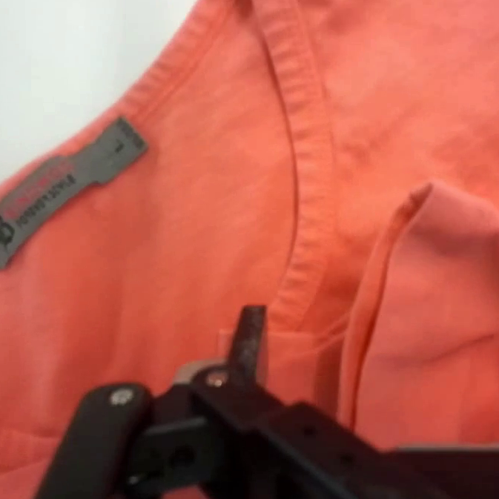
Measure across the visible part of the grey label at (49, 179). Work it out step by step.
Physical size ≈ 1.4 cm
Edges: (38, 166), (68, 202)
Size in the image = √((68 - 38)² + (202 - 166)²) = 47 px
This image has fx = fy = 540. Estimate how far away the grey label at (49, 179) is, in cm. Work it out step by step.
Distance from the camera = focal length × physical size / size in the image = 540 × 1.4 / 47 = 16.1 cm
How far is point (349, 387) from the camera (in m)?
0.161
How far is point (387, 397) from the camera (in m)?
0.160
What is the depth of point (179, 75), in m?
0.171
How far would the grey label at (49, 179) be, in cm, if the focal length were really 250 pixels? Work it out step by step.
Distance from the camera = focal length × physical size / size in the image = 250 × 1.4 / 47 = 7.4 cm
